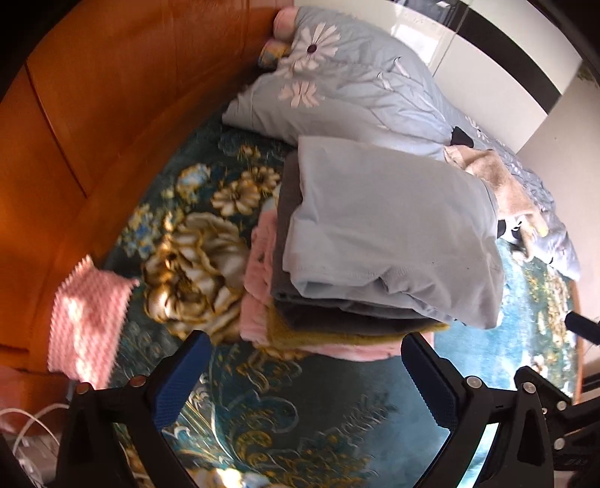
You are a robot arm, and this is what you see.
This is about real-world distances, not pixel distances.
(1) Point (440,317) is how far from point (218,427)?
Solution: 33.4 cm
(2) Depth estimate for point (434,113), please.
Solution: 60.3 cm
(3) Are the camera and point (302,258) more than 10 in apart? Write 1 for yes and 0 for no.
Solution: 0
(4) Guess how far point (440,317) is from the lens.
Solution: 21.2 cm
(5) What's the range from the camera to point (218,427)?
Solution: 25.9 cm
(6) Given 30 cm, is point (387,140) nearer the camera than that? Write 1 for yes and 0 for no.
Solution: 0
